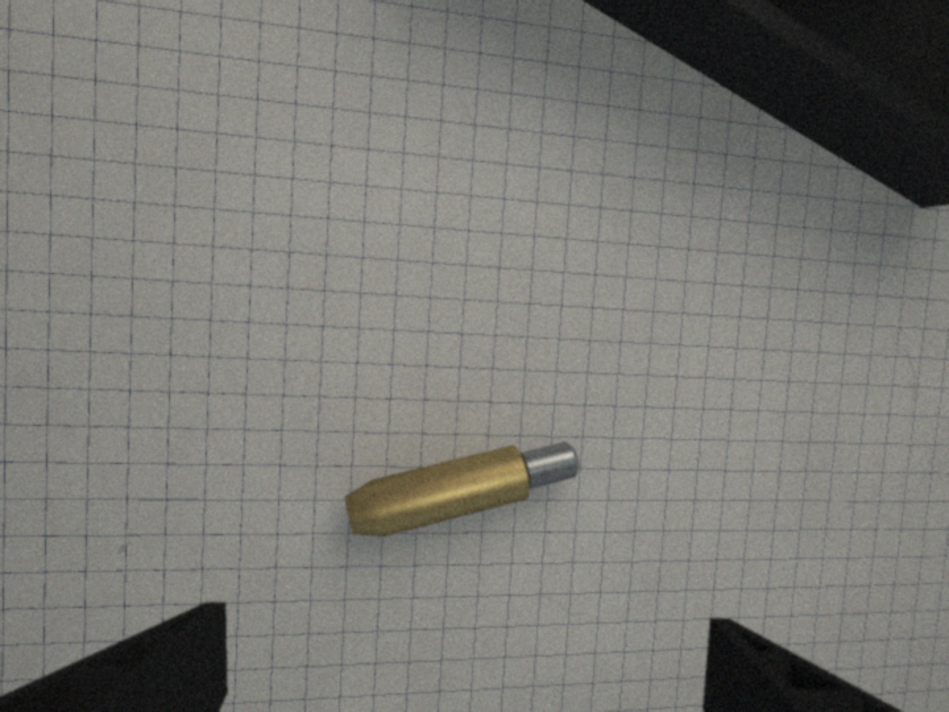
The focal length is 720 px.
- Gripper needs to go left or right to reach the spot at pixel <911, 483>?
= right
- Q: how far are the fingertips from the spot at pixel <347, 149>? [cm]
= 10.9
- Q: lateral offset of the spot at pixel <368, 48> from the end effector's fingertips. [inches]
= 0.9 to the left
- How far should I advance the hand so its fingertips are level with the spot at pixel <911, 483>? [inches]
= 3.3
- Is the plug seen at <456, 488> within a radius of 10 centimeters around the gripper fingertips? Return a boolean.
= True
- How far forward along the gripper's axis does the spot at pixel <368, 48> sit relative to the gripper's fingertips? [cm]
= 5.6
